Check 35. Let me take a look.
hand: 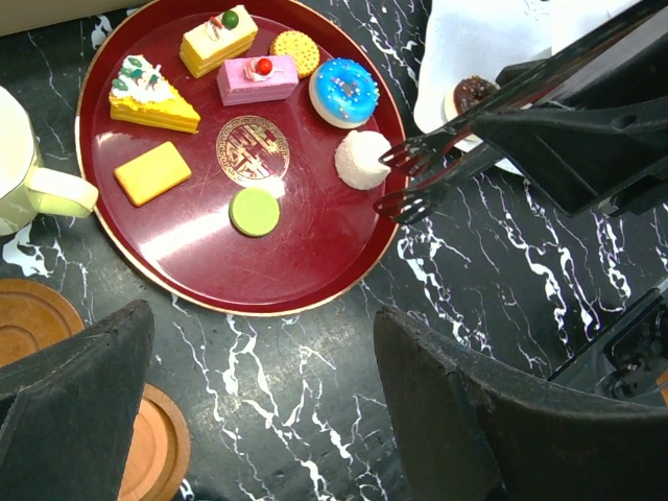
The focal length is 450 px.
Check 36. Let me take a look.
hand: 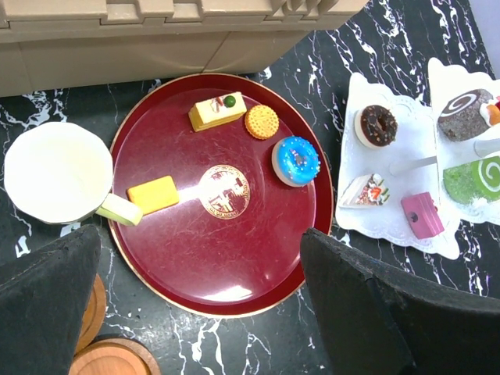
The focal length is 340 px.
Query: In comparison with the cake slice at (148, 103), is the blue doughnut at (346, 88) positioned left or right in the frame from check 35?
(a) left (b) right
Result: b
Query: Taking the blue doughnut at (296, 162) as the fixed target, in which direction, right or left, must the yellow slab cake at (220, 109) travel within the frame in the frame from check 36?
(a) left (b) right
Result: b
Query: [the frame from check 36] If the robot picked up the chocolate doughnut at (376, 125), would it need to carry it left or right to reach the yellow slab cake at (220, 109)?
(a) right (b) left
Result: b
